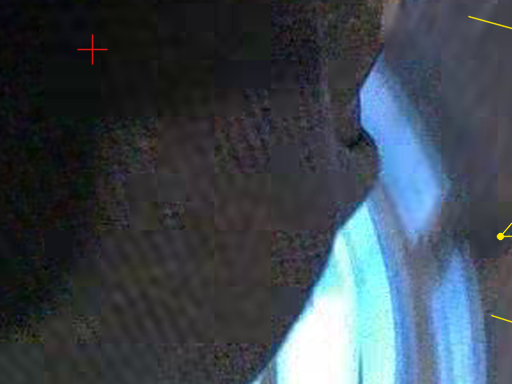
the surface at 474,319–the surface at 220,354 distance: 39.0 cm
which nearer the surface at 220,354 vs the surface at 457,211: The surface at 220,354
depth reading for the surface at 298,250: 6.6 cm
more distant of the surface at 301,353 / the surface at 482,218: The surface at 301,353
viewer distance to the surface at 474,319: 42.8 cm
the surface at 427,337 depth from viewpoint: 43.7 cm
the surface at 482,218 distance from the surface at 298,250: 35.4 cm
